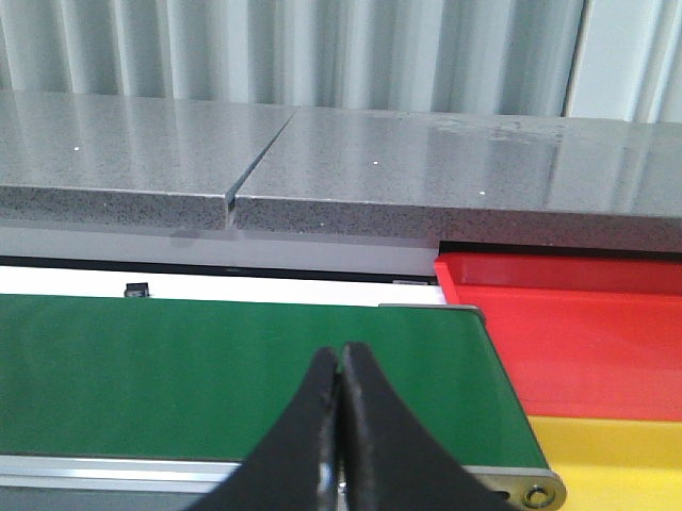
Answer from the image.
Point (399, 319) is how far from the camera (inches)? 14.7 inches
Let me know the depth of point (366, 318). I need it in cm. 37.2 centimeters
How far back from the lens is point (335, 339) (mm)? 349 millimeters
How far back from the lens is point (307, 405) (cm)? 8.7 centimeters
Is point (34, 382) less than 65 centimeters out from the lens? Yes
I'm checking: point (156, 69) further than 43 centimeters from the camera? Yes
